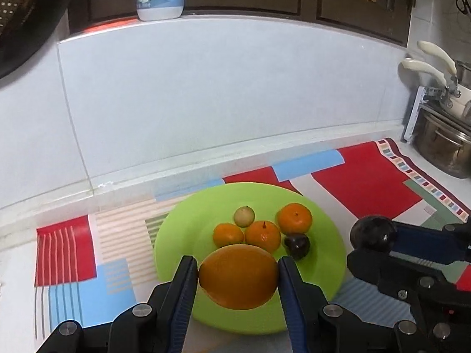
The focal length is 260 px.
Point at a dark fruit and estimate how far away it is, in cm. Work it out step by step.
Pixel: (296, 242)
Opposite edges: (289, 234), (306, 255)
Size in pixels = sqrt((306 - 289)^2 + (255 - 234)^2) = 27 px
Real size ≈ 3.1 cm
Distance = focal length * real size / size in pixels = 260 * 3.1 / 27 = 29.9 cm
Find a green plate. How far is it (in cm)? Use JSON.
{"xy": [185, 233], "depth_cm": 30.2}
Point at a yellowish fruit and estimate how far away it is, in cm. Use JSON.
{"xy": [238, 276], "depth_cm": 10.8}
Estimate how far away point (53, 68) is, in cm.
20.3
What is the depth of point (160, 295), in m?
0.090
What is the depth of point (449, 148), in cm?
44.0
